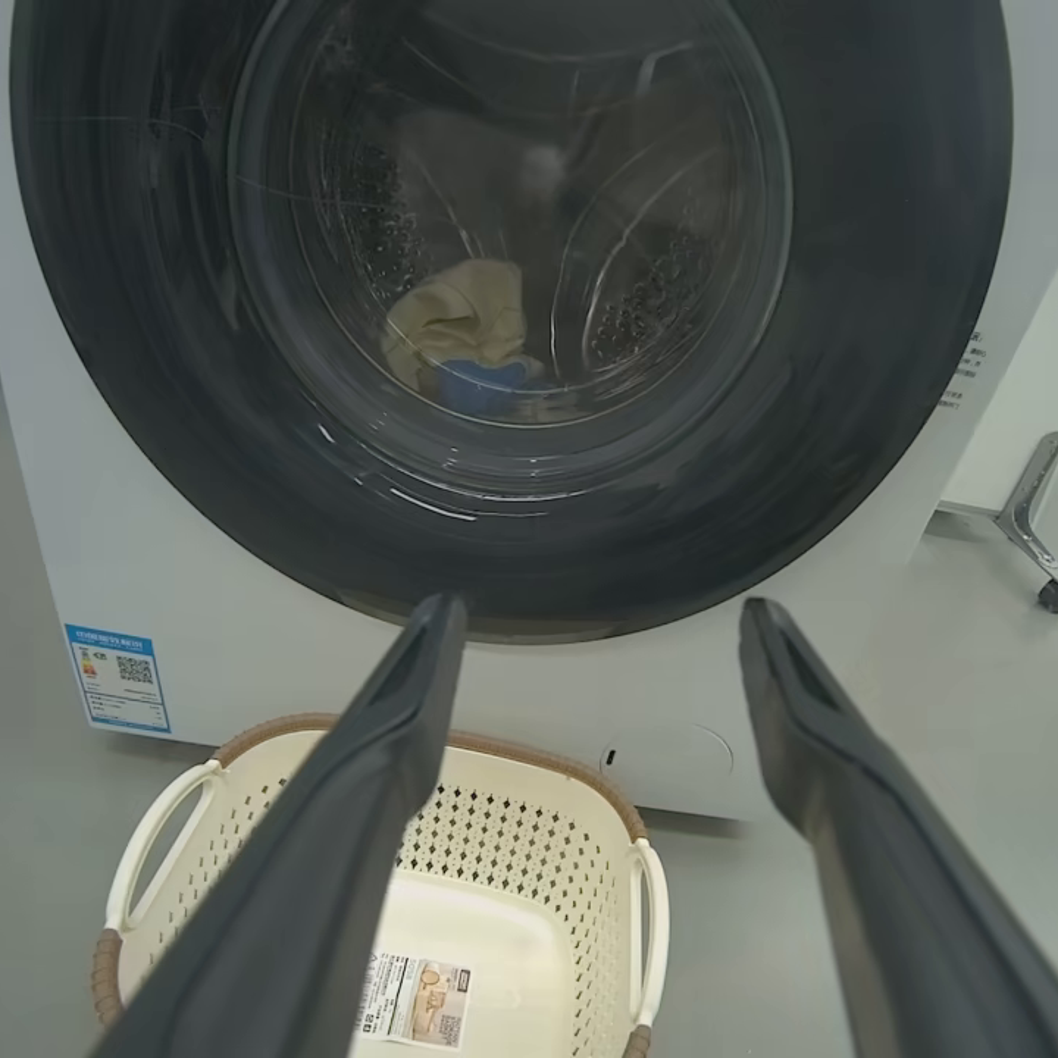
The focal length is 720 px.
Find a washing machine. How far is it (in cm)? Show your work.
Pixel: (340, 384)
Opposite edges: (8, 407), (938, 407)
Apparent size = 938 - 8 = 930 px
Actual size ≈ 53.7 cm
Distance = focal length × actual size / apparent size = 720 × 53.7 / 930 = 41.6 cm
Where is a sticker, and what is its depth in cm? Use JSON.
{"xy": [118, 673], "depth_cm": 53.8}
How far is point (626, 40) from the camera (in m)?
0.347
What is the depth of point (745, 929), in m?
0.569
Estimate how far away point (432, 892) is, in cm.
52.9
